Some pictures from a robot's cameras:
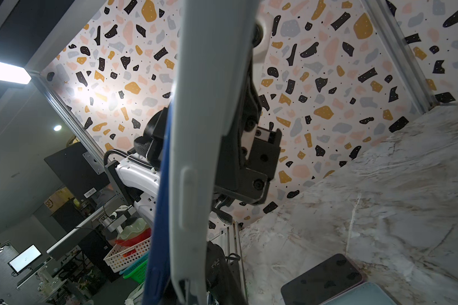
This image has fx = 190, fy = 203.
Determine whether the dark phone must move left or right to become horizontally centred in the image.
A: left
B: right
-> A
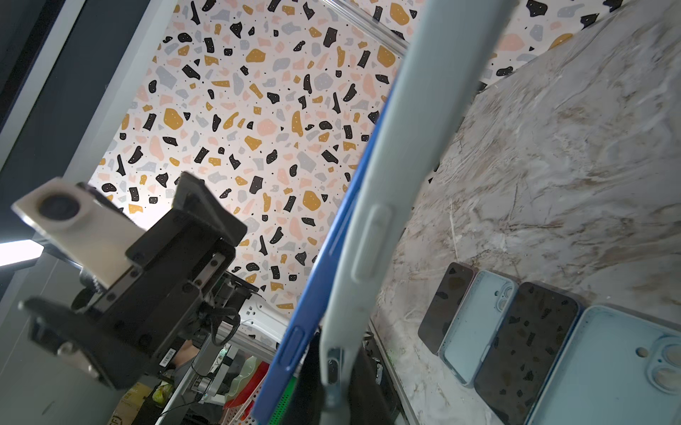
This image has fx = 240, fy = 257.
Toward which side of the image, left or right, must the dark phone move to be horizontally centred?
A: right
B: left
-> B
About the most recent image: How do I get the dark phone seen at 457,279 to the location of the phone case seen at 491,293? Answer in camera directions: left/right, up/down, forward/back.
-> 1.7 cm to the right, 0.1 cm down and 6.3 cm back
